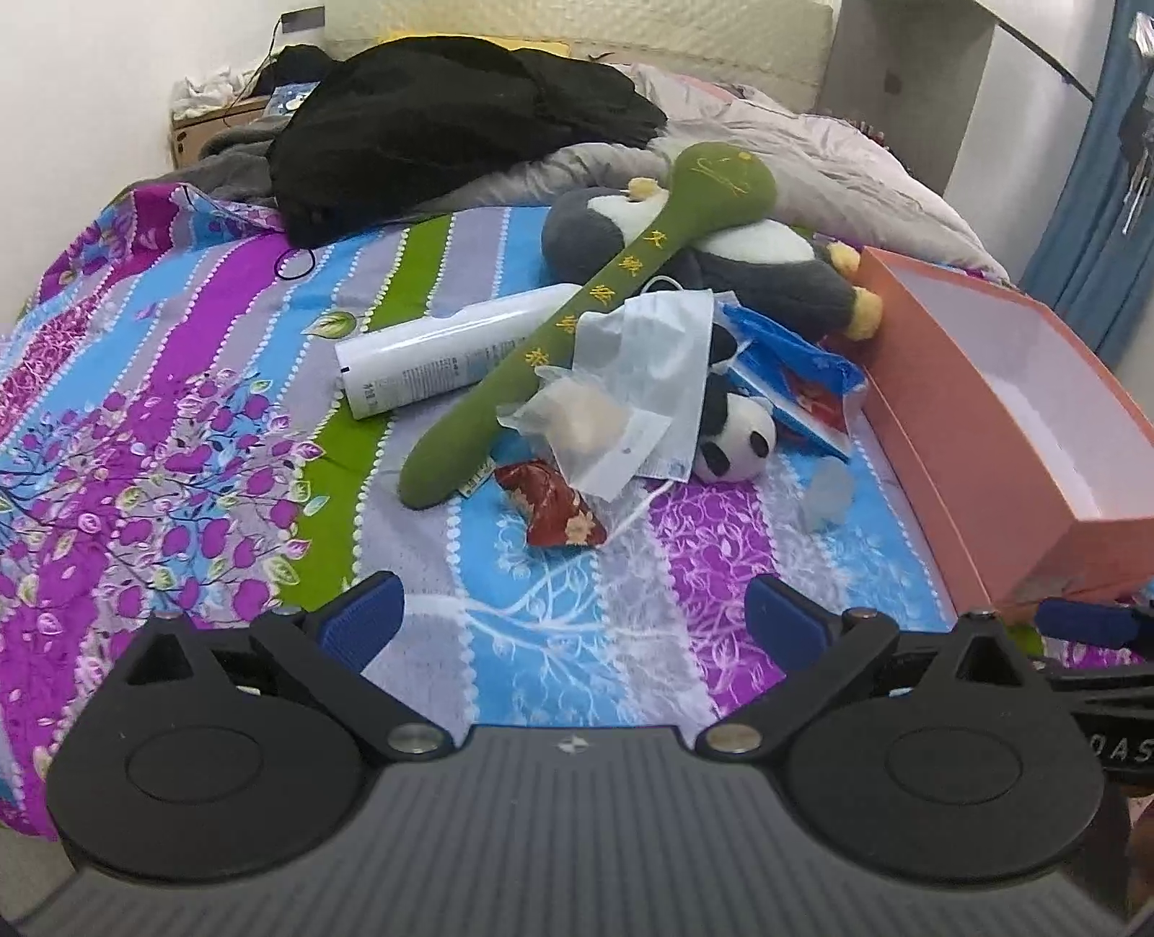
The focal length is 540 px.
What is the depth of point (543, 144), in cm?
59.4
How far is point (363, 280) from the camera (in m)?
0.491
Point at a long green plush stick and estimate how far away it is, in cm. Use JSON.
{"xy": [719, 187], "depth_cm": 42.4}
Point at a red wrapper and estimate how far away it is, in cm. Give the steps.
Location: (559, 515)
Opposite edges: (528, 461), (570, 545)
Span in pixels = √((570 - 528)² + (545 - 461)²) = 94 px
Actual span ≈ 5.5 cm
Depth = focal length × actual span / span in pixels = 540 × 5.5 / 94 = 31.6 cm
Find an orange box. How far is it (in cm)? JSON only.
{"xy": [1019, 450], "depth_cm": 25.1}
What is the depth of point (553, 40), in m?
1.446
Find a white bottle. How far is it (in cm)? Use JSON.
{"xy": [418, 359], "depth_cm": 36.5}
